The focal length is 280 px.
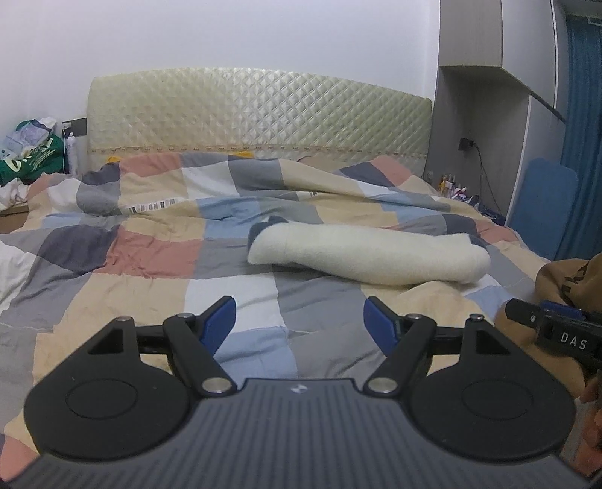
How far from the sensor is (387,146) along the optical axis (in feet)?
4.66

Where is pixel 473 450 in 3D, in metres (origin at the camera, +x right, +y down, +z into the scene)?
(0.033, 0.041, 0.035)

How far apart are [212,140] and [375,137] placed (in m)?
0.82

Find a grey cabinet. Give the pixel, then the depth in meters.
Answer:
[482, 113], 1.491 meters

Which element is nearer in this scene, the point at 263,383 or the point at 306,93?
the point at 263,383

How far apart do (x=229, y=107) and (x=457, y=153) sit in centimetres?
146.5

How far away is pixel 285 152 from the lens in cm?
129.4

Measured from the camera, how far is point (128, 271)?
0.53 metres

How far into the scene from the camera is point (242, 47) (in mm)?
1135

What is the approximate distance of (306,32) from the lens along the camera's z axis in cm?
117.9

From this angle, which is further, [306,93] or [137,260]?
[306,93]

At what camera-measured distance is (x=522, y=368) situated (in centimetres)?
5.4

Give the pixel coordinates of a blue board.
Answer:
[546, 211]

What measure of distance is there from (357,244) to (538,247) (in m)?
1.42

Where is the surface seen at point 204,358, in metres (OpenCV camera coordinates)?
(-0.027, 0.034, 0.071)

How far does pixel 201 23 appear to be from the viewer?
1.02m

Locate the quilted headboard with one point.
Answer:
(260, 113)

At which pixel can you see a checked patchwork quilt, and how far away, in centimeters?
(158, 263), 56.8 centimeters

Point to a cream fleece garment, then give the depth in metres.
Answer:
(369, 256), 0.533 metres

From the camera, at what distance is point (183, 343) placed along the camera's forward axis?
0.08 m

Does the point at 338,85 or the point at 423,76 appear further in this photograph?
the point at 423,76

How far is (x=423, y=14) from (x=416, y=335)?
2.03 metres
